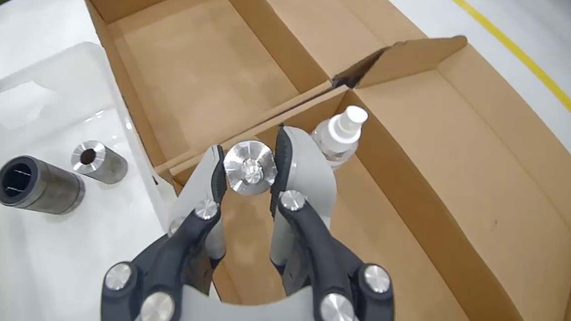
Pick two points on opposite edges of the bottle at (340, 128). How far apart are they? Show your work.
Actual span: about 3.4 cm
Edge pixels: (333, 116), (355, 150)
Span in the image = sqrt((355 - 333)^2 + (150 - 116)^2) = 40 px
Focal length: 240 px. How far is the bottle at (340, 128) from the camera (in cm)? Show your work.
Depth = focal length * actual span / span in the image = 240 * 3.4 / 40 = 20.4 cm
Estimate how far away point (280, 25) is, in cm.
30.7
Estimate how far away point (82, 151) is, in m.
0.257
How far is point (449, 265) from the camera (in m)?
0.233
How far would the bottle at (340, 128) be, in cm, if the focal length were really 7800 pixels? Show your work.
Depth = focal length * actual span / span in the image = 7800 * 3.4 / 40 = 663.0 cm
